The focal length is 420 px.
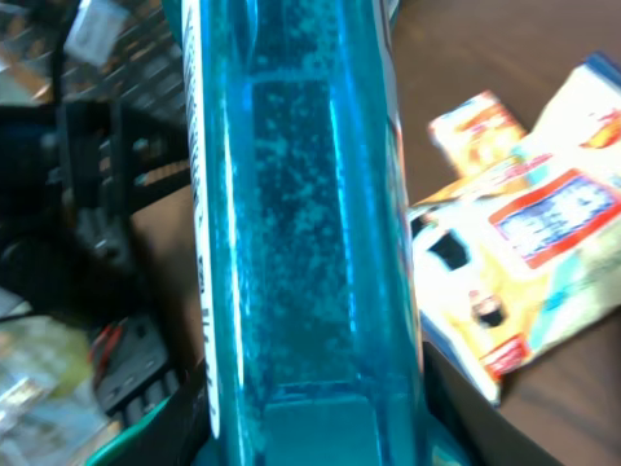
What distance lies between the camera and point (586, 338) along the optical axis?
0.25 m

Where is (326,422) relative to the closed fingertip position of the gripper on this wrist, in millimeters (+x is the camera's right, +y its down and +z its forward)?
(2, -8, -37)

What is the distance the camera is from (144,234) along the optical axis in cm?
46.8

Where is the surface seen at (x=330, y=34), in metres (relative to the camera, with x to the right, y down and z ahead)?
(0.003, -0.032, 0.066)

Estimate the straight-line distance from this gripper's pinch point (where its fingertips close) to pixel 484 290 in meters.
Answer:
0.18

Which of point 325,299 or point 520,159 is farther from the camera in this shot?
point 520,159

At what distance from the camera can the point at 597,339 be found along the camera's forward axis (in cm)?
24.5

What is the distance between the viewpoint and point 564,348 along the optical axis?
0.25m

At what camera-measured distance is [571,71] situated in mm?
353

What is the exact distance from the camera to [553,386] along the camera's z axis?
0.24 m

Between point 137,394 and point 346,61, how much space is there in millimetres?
335

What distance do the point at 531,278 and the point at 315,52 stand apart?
0.22 meters

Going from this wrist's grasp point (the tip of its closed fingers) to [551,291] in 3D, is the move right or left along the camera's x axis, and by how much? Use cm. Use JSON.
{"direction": "right", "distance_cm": 13.7}

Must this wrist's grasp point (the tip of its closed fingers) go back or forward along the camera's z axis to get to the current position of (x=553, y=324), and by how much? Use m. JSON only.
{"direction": "forward", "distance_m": 0.140}

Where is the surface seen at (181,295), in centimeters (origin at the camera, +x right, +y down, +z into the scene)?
(-12.1, 5.9, 39.5)

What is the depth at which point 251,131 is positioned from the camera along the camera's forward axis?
64mm

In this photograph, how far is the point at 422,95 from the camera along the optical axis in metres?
0.41

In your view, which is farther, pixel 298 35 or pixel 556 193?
pixel 556 193

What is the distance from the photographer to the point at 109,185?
0.781 feet

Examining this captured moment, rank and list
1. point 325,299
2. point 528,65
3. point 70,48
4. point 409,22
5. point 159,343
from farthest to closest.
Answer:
1. point 409,22
2. point 528,65
3. point 159,343
4. point 70,48
5. point 325,299

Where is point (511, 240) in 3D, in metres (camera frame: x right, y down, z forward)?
(0.123, 0.004, 0.255)

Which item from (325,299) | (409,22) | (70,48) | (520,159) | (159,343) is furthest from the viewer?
(409,22)

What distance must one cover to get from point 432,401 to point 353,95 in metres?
0.05

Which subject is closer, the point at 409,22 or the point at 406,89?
the point at 406,89

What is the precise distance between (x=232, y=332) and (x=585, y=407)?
0.818 feet

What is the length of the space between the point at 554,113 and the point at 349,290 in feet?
0.96
